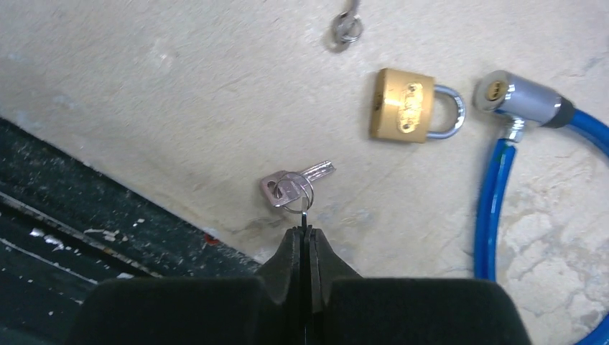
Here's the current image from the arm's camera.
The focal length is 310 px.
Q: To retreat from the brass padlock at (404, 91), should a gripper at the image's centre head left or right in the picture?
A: left
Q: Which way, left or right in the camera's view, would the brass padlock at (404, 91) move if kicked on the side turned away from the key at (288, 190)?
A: left
